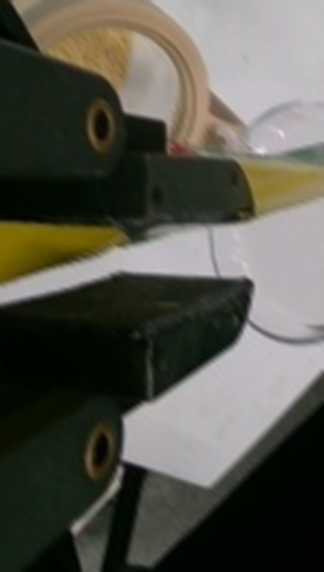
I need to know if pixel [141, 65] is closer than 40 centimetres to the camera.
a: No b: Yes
b
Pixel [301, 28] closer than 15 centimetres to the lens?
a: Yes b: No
b
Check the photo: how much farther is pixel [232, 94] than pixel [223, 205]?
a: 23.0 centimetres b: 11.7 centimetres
a
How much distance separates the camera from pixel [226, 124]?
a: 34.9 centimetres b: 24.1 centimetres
b
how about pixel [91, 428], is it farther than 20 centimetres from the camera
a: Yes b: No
b
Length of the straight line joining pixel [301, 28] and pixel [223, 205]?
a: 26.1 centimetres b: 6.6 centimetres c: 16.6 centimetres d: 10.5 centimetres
a
